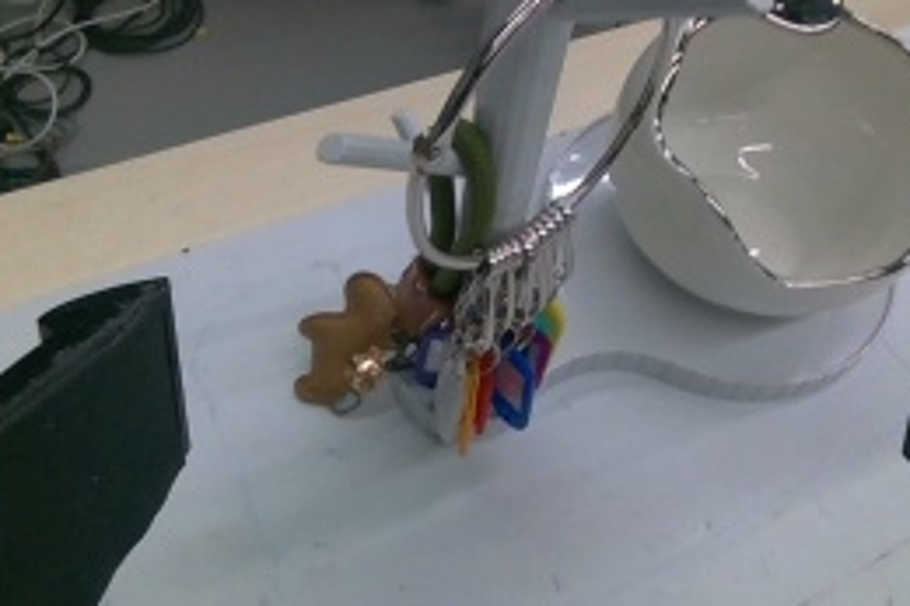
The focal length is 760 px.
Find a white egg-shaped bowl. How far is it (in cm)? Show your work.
Position in the image: (792, 159)
Opposite edges: (722, 304), (864, 27)
Size in the image = √((864 - 722)² + (304 - 27)²) = 311 px
Real size ≈ 13.1 cm
Distance from the camera = focal length × real size / size in the image = 760 × 13.1 / 311 = 32.0 cm
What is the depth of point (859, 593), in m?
0.284
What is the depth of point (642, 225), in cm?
30.7
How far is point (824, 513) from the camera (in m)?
0.301
